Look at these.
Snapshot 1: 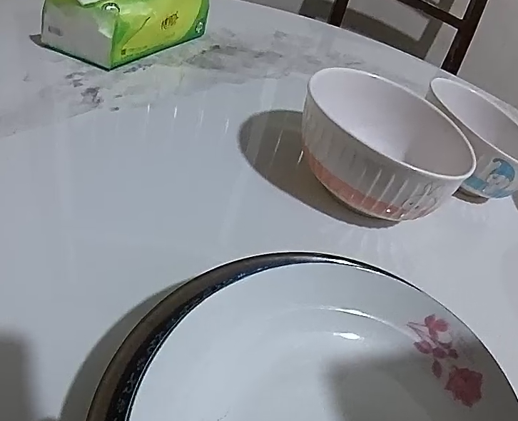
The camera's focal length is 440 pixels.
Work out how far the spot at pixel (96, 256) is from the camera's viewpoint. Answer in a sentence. Measured from the camera, the spot at pixel (96, 256) is 8.2 inches away.
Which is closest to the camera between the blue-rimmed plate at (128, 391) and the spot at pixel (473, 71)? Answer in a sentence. The nearer to the camera, of the blue-rimmed plate at (128, 391) and the spot at pixel (473, 71), is the blue-rimmed plate at (128, 391).
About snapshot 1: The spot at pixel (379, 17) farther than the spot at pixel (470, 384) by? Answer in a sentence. The range offset of the spot at pixel (379, 17) beyond the spot at pixel (470, 384) is 36.5 inches.
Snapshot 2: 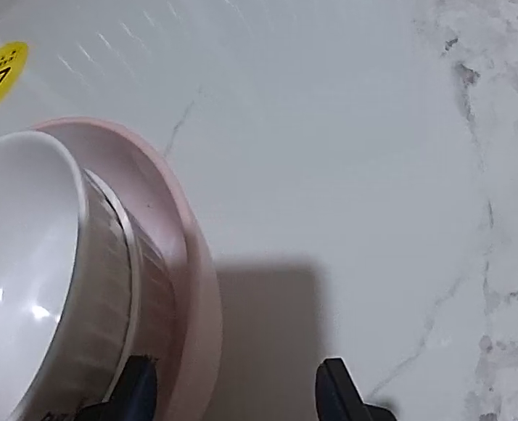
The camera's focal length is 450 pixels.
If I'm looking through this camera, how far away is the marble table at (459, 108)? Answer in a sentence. From the lens, the marble table at (459, 108) is about 8.1 inches away.
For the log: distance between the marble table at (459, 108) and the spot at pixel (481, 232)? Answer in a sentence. In the real scene, the marble table at (459, 108) and the spot at pixel (481, 232) are separated by 2.6 inches, point to point.
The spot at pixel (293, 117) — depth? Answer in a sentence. From where the picture was taken, the spot at pixel (293, 117) is about 9.0 inches away.
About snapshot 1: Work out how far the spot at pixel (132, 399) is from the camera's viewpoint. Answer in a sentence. The camera sees the spot at pixel (132, 399) at a depth of 4.7 inches.
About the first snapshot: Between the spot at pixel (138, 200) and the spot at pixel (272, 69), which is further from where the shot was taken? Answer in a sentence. Of the spot at pixel (272, 69) and the spot at pixel (138, 200), the one sitting further away is the spot at pixel (272, 69).
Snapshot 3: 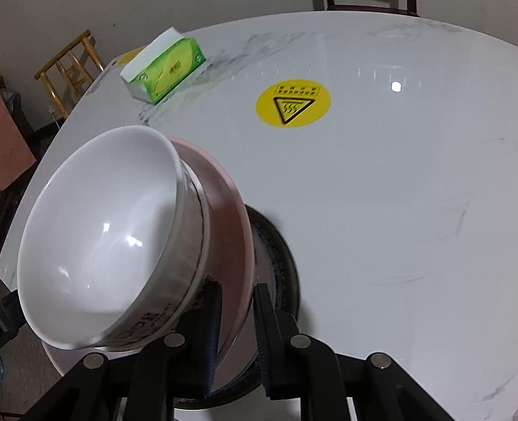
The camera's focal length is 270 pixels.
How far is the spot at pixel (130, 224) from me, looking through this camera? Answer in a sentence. The depth of the spot at pixel (130, 224) is 6.1 inches.
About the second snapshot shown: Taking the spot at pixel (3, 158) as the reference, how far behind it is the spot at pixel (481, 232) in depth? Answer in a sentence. The spot at pixel (481, 232) sits deeper in the scene than the spot at pixel (3, 158), by 1.2 inches.
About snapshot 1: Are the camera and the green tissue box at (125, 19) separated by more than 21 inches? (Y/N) N.
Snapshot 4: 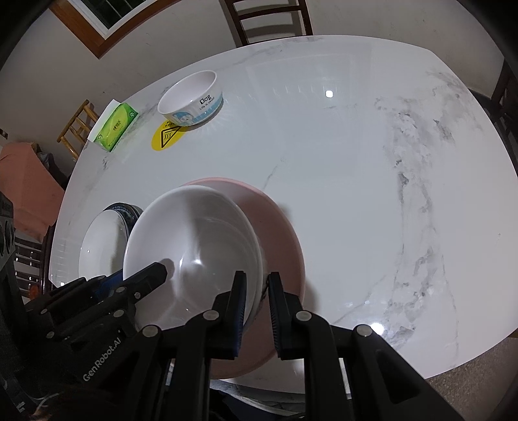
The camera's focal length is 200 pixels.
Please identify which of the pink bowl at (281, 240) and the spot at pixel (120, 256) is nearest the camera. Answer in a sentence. Of the pink bowl at (281, 240) and the spot at pixel (120, 256), nearest the camera position is the pink bowl at (281, 240).
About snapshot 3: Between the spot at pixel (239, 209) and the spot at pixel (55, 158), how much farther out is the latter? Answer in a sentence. From the viewpoint, the spot at pixel (55, 158) is farther than the spot at pixel (239, 209) by approximately 13.3 inches.
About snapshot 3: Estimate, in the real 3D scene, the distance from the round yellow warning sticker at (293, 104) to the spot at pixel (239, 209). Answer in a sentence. A straight line from the round yellow warning sticker at (293, 104) to the spot at pixel (239, 209) would be 9.7 inches long.
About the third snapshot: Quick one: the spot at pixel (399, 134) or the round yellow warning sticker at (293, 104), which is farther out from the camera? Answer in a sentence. Between the round yellow warning sticker at (293, 104) and the spot at pixel (399, 134), the one lying at greater depth is the round yellow warning sticker at (293, 104).
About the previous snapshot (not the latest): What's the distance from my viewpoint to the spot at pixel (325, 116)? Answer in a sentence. In camera coordinates, the spot at pixel (325, 116) has a depth of 11.7 inches.
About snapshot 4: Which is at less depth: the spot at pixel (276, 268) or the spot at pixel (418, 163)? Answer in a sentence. Comparing how far the spot at pixel (276, 268) and the spot at pixel (418, 163) are from the camera, the nearer is the spot at pixel (276, 268).
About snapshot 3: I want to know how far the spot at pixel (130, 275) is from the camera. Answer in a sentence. The depth of the spot at pixel (130, 275) is 5.8 inches.
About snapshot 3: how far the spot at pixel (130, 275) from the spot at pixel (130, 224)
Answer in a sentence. In the real scene, the spot at pixel (130, 275) and the spot at pixel (130, 224) are separated by 1.3 inches, point to point.
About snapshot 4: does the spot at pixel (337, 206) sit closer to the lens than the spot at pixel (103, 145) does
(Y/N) Y.
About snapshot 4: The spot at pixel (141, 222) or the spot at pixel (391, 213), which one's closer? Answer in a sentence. Comparing the spot at pixel (391, 213) and the spot at pixel (141, 222), the smaller distance from the camera belongs to the spot at pixel (141, 222).
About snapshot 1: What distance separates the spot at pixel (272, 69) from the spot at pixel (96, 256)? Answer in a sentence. The spot at pixel (96, 256) lies at a distance from the spot at pixel (272, 69) of about 11.1 inches.
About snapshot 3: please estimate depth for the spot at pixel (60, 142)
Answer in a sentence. The spot at pixel (60, 142) sits 19.3 inches from the camera.
